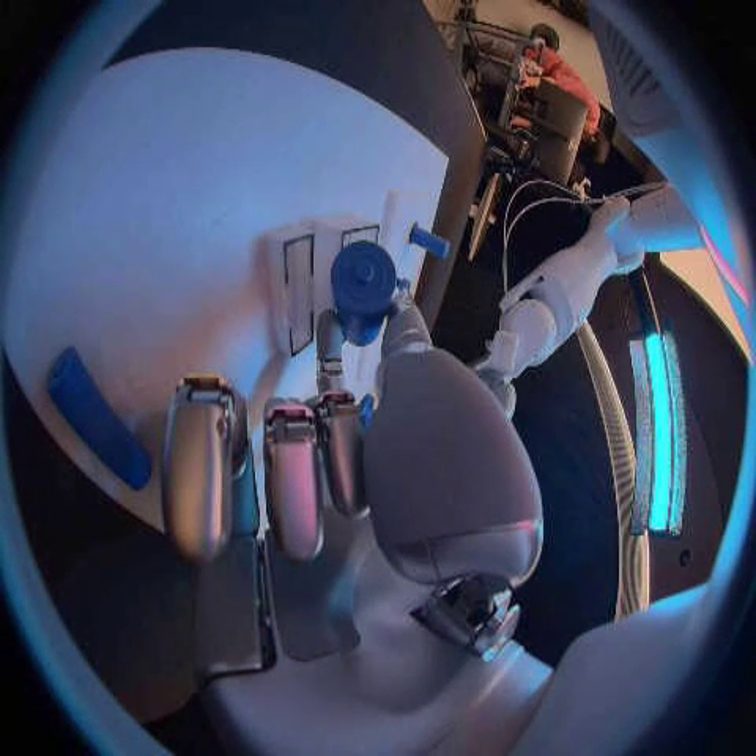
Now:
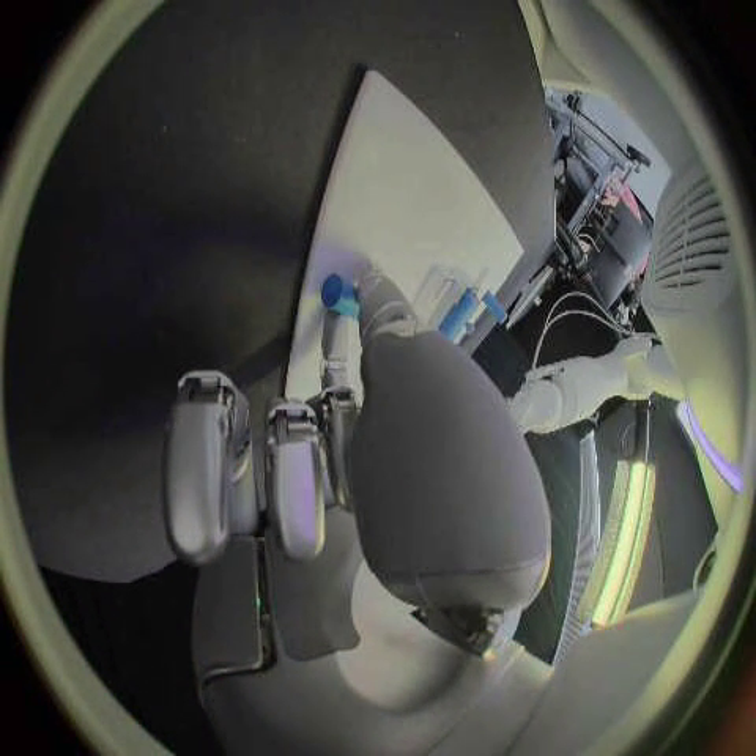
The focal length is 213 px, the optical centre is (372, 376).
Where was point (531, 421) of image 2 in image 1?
[524, 356]
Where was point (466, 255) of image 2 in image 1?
[335, 192]
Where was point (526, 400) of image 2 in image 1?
[510, 337]
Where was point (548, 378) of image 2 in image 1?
[527, 296]
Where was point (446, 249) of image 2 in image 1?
[271, 203]
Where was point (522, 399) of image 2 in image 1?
[504, 339]
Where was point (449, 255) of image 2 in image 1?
[289, 209]
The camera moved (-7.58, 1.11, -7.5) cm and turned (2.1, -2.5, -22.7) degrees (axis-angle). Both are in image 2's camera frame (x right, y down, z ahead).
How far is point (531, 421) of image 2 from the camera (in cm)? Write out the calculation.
In image 1: (524, 356)
Lens distortion: too large to triangulate
Depth ≈ 34.0 cm
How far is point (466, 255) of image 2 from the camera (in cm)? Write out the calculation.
In image 1: (335, 192)
Lens distortion: too large to triangulate
Depth ≈ 18.6 cm
